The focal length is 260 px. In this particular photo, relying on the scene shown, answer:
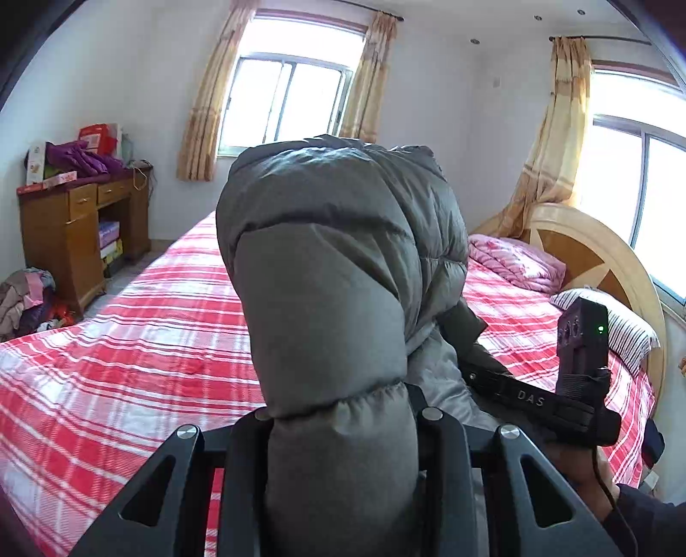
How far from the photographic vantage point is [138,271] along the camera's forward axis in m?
1.514

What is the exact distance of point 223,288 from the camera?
52.5 cm

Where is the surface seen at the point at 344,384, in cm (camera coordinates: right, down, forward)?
(-0.1, 2.4, 6.7)

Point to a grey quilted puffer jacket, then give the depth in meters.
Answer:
[339, 274], 0.073 meters

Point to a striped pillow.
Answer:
[618, 321]

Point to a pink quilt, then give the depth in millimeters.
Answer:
(515, 262), 1183 millimeters

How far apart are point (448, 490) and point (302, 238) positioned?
76 millimetres

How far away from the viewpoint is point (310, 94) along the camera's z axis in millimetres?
1767

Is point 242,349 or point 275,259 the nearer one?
point 275,259

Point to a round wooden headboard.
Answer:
(600, 257)

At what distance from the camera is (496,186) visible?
1876 mm

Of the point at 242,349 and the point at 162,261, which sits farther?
the point at 162,261

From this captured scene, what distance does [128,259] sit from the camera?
1.554m

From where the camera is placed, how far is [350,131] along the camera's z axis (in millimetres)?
1860

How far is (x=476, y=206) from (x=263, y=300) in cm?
252.3

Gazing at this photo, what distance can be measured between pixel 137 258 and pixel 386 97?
8.297 ft

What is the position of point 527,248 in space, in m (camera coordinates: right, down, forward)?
(1.110, -0.286, 1.324)

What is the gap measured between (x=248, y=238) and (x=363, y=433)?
6.6 cm

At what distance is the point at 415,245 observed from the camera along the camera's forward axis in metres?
0.095

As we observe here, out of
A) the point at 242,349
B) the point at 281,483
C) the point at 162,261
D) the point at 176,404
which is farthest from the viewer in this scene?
the point at 162,261

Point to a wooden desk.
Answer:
[82,232]

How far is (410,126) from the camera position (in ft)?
6.527
